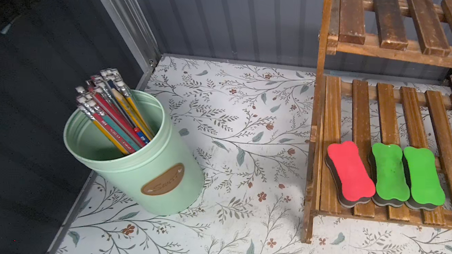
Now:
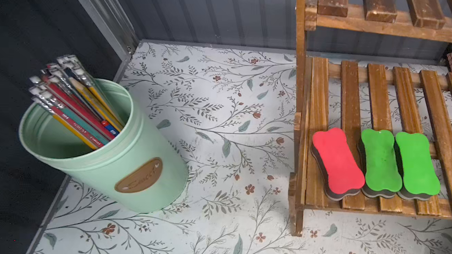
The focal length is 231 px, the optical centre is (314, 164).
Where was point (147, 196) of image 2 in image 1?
[168, 199]
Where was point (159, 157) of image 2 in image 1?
[182, 162]
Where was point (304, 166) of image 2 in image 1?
[318, 175]
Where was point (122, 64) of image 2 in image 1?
[144, 75]
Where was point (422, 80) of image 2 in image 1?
[427, 99]
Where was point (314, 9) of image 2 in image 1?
[335, 37]
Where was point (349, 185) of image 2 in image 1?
[362, 194]
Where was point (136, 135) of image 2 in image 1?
[165, 142]
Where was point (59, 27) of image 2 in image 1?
[93, 41]
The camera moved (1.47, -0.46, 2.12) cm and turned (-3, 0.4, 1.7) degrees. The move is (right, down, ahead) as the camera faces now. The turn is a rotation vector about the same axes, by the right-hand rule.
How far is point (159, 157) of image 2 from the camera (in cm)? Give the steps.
Match in image 1: (182, 162)
Lens distortion: small
With the camera's turn undone = (182, 162) rotated by (3, -0.4, -1.7) degrees = (179, 154)
Parallax in x = 179 - 159 = 20 px
Pixels from centre = 179 - 314 = -135 px
Depth = (focal length * move right - pixels from centre * move ahead) / parallax = (231 * 1.47 - (-135) * 2.12) / 20 = (339.57 - (-286.2)) / 20 = 625.77 / 20 = 31.3 cm
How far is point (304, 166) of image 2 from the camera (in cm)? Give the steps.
Match in image 1: (318, 175)
Lens distortion: small
With the camera's turn undone = (318, 175) rotated by (3, -0.4, -1.7) degrees = (317, 163)
Parallax in x = 317 - 304 = 13 px
Pixels from centre = 317 - 314 = 3 px
Depth = (focal length * move right - pixels from centre * move ahead) / parallax = (231 * 1.47 - 3 * 2.12) / 13 = (339.57 - 6.36) / 13 = 333.21 / 13 = 25.6 cm
